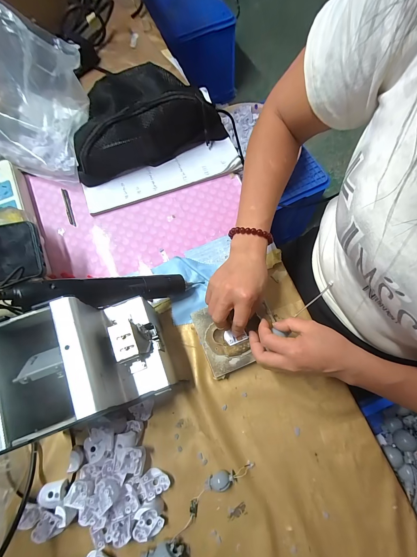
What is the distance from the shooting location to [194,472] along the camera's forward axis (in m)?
0.32

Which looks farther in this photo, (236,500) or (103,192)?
(103,192)

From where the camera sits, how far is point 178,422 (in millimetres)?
342

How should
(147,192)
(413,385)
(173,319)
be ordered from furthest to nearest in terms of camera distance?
1. (147,192)
2. (173,319)
3. (413,385)

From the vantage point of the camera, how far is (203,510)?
11.68 inches

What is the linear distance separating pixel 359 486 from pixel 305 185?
950mm

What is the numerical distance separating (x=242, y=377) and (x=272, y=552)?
22.8cm

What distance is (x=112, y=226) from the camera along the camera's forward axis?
1.581ft

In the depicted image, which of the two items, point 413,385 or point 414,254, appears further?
point 413,385

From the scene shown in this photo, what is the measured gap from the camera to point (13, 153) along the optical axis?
538mm

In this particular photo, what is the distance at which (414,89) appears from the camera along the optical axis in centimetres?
17.9

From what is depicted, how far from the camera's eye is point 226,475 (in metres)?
0.30

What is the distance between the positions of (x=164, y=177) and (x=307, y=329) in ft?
1.27

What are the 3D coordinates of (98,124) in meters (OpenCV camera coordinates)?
(-0.177, -0.245, 0.459)

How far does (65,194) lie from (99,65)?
37.7 cm

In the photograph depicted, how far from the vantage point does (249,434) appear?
328 mm

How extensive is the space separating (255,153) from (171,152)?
8.58 inches

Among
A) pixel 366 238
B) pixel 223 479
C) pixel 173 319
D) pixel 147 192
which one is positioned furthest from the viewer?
pixel 147 192

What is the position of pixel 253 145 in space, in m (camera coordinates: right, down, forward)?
(0.065, -0.175, 0.358)

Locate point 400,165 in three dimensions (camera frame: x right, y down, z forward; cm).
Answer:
(14.4, -8.2, 18.5)

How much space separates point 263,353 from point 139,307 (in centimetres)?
17.2

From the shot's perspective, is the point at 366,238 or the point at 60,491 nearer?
the point at 366,238

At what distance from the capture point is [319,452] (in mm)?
317
